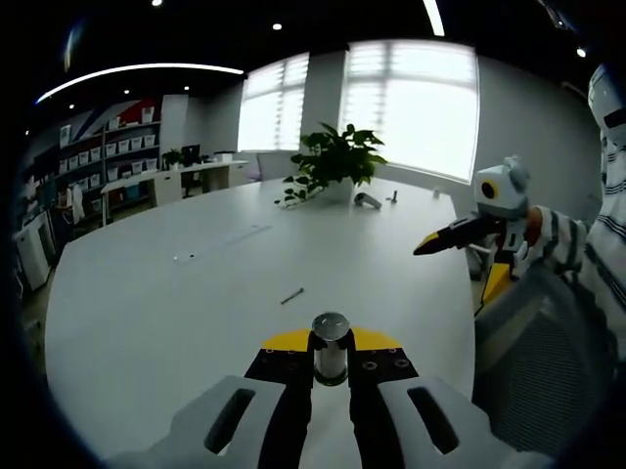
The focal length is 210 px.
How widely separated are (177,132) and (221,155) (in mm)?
1995

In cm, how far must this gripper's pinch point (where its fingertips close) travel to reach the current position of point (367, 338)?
2.9

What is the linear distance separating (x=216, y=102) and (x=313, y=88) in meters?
2.989

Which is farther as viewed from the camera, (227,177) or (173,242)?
(227,177)

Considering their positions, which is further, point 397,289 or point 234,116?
point 234,116

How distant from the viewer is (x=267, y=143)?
3.245 m

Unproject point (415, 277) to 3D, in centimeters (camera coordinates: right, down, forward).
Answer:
(19.1, 8.4, 41.8)

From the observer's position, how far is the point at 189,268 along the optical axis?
36.5cm

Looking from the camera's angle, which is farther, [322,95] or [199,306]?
[322,95]

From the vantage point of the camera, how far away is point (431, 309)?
1.070ft

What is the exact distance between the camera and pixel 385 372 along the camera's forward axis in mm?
64

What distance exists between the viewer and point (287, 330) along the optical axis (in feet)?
0.886

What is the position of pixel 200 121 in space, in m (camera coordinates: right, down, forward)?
(-3.186, -2.944, 3.842)

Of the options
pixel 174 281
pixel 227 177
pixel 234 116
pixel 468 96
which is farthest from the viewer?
pixel 234 116

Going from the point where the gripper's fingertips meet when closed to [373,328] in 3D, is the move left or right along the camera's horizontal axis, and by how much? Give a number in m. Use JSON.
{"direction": "right", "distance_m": 0.065}

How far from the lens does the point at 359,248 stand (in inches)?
20.67

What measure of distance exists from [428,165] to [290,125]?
7.057 ft

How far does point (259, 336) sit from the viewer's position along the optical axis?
0.828ft

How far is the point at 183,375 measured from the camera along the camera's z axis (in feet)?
0.540

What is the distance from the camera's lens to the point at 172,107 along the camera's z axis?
9.945 ft

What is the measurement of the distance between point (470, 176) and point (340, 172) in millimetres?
1928

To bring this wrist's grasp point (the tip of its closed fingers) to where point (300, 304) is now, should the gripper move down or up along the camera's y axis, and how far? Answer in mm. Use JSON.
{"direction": "down", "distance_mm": 47}

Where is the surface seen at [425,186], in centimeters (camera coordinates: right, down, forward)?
(113.4, -61.2, 214.4)

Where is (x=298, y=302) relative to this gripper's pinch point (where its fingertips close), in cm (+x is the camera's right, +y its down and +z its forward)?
(-5.0, 4.5, 21.1)

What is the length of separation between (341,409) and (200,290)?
0.298 metres

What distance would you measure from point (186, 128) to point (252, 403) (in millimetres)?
5585

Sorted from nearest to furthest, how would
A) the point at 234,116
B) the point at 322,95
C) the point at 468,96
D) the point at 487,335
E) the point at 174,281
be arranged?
the point at 487,335 → the point at 174,281 → the point at 468,96 → the point at 322,95 → the point at 234,116
